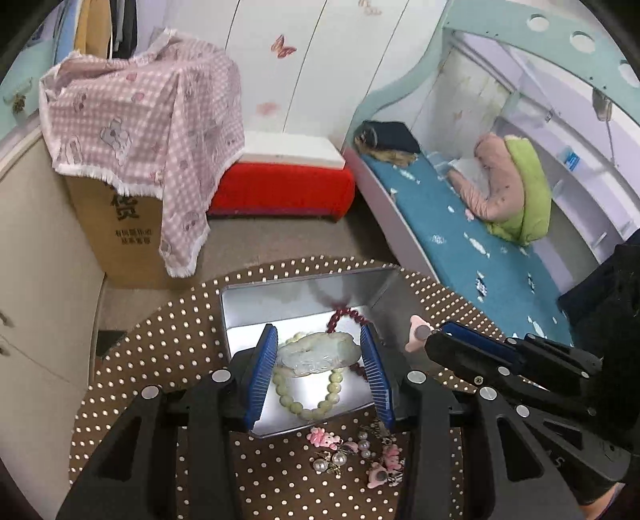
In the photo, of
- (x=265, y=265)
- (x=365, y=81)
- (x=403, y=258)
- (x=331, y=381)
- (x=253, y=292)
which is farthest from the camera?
(x=365, y=81)

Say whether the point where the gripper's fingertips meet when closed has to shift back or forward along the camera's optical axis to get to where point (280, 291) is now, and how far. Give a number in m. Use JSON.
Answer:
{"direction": "forward", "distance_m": 0.046}

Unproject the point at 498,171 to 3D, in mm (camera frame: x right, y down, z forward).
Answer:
(997, -548, 1050)

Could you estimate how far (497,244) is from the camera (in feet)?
3.585

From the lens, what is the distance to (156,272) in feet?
2.693

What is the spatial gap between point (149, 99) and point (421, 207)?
1088 millimetres

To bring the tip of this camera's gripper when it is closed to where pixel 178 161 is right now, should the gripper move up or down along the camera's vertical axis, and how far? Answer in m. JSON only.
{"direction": "up", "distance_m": 0.280}

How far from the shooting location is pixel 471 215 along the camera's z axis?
1.183 m

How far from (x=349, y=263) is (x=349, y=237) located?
1150mm

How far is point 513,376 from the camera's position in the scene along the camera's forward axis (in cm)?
8.7

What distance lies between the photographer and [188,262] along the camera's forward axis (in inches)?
23.78

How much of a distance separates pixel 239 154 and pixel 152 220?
0.519 meters

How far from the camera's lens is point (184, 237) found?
0.568 meters

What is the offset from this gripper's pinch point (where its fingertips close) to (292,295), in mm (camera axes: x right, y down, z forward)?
(-22, -14, 58)

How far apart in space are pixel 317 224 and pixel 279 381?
4.180 ft

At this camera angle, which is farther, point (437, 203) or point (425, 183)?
point (425, 183)

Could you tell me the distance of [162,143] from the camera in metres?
0.441

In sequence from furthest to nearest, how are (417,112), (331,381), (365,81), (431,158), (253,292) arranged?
(431,158)
(417,112)
(365,81)
(331,381)
(253,292)

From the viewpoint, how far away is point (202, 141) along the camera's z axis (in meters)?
0.586

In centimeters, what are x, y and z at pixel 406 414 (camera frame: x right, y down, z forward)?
(2.7, 4.6, 6.5)

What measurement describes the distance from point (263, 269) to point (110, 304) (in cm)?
101.3

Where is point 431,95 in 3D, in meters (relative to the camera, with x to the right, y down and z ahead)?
(0.702, -1.101, 1.180)

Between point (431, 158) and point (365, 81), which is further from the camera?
point (431, 158)

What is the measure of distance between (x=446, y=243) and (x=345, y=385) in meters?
0.895

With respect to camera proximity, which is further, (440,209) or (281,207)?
(281,207)

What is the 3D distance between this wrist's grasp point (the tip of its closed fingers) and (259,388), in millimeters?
54

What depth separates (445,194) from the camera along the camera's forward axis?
122.4 centimetres
